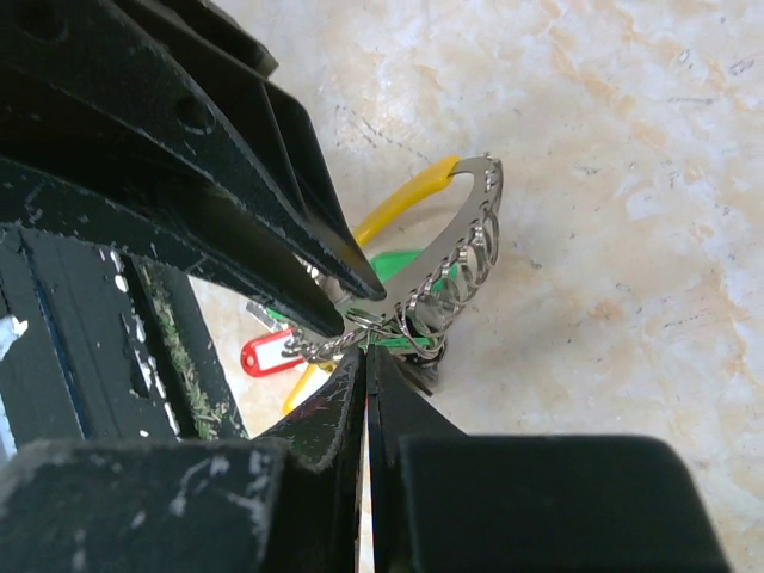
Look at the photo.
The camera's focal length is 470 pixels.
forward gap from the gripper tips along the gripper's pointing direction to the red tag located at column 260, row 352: 0.067 metres.
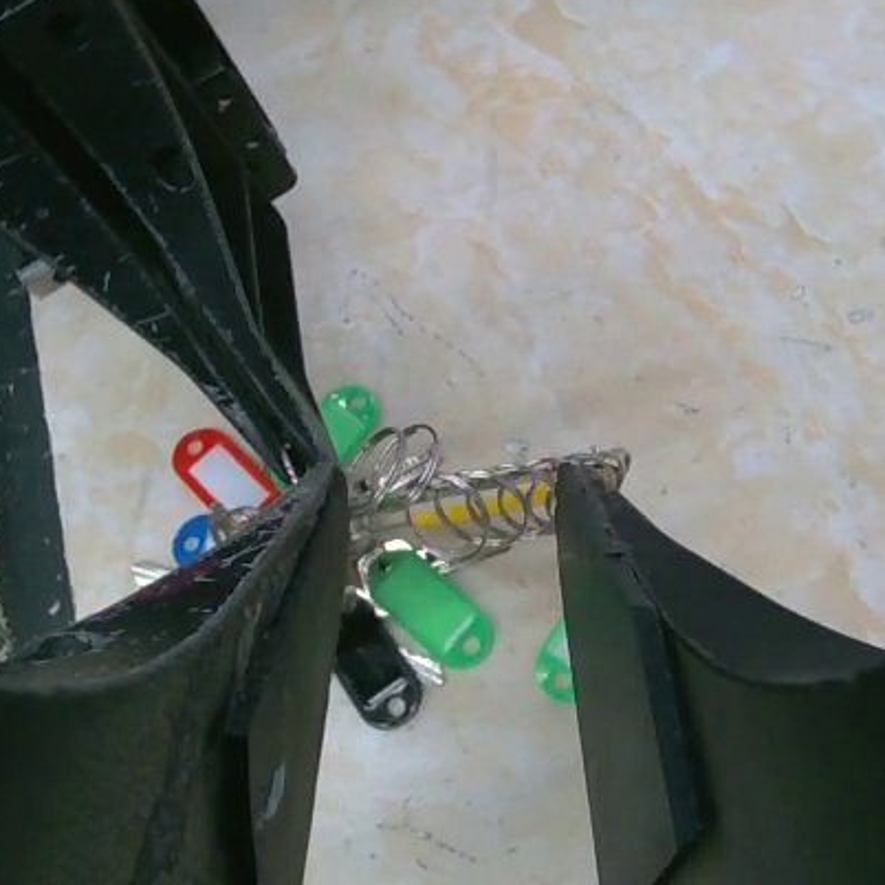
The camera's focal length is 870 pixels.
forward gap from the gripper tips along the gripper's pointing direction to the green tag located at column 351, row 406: 0.114 metres.
